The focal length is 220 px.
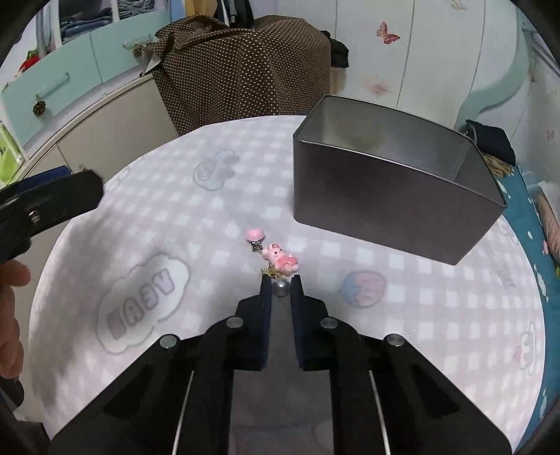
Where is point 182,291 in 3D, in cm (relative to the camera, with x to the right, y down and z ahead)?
(-6.5, 4.3, 13.1)

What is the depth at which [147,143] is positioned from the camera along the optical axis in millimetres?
666

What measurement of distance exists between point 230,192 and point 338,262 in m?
0.110

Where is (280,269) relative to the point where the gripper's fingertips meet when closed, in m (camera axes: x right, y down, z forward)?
(-0.001, -0.011, 0.002)

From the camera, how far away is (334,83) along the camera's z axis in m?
1.019

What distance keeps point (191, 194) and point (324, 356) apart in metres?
0.175

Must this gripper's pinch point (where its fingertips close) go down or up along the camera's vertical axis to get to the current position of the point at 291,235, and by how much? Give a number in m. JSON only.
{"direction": "up", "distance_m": 0.031}

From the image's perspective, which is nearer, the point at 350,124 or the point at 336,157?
the point at 336,157

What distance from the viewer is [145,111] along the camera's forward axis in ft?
1.965

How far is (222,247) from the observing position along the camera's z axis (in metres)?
0.151

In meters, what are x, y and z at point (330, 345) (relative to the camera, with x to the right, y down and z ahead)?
(0.019, 0.043, 0.070)

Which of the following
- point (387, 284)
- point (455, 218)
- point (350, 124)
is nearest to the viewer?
point (455, 218)

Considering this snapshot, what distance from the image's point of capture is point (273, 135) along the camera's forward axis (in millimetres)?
243

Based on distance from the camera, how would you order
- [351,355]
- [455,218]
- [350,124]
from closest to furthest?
[351,355] < [455,218] < [350,124]

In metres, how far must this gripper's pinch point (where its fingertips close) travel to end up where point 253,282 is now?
0.019

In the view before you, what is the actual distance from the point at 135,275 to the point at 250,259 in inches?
3.66

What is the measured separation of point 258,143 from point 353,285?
18.4cm

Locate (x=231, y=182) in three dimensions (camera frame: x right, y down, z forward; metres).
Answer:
(-0.045, -0.042, 0.194)

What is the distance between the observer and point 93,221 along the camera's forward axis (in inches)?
6.96

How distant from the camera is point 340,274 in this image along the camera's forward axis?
0.441ft

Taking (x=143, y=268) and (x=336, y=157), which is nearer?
(x=336, y=157)

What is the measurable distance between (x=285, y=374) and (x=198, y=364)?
6.3cm

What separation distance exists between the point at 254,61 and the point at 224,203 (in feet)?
1.581

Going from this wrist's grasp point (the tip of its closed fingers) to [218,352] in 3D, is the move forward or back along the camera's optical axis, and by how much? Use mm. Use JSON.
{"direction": "back", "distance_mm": 67}

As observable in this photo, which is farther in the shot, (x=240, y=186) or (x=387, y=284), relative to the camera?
(x=240, y=186)

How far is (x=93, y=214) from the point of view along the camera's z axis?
183 mm

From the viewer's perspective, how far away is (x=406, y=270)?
0.131 meters
